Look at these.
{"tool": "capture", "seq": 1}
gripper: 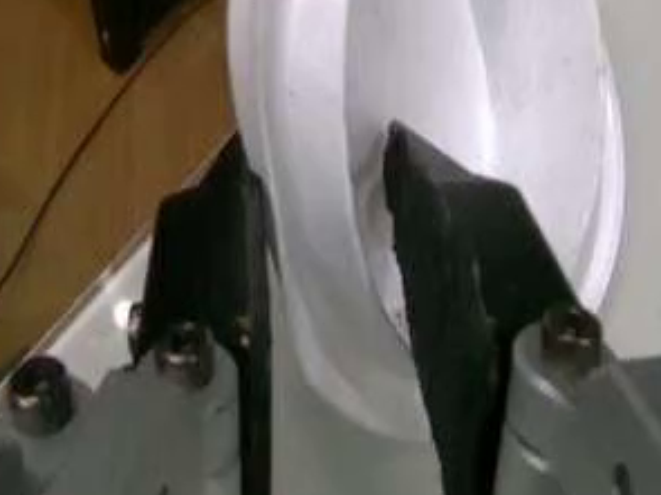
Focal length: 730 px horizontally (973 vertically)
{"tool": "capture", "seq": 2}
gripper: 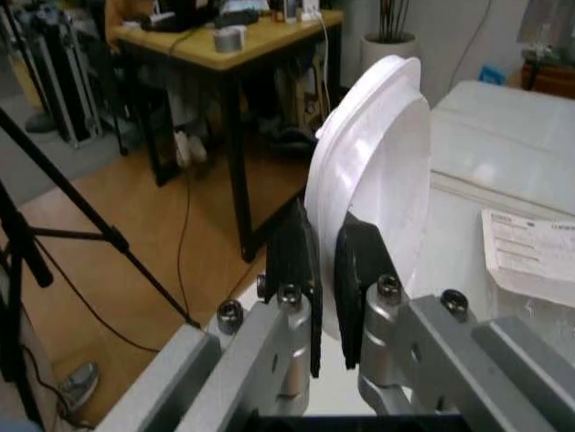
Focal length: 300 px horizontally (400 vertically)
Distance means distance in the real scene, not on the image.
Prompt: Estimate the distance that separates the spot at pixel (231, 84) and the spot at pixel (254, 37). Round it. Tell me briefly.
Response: Estimated: 24 cm.

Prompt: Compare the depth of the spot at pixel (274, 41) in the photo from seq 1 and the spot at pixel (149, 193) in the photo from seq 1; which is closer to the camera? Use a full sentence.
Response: The spot at pixel (274, 41) in the photo from seq 1 is the nearer one.

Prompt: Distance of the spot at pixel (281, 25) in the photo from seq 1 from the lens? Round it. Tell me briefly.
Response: About 12 cm from the camera.

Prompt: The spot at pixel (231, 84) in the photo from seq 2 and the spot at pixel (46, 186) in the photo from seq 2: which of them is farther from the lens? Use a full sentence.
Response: My answer is the spot at pixel (46, 186) in the photo from seq 2.

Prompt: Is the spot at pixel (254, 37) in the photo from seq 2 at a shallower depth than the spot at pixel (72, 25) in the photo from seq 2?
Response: yes

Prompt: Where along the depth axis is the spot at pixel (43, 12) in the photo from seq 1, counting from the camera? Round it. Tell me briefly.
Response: About 127 cm.

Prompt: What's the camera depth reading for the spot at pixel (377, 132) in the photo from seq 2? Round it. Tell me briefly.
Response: Its depth is about 12 cm.

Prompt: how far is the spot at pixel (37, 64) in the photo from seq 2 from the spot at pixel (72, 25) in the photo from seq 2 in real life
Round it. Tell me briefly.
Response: About 39 cm.

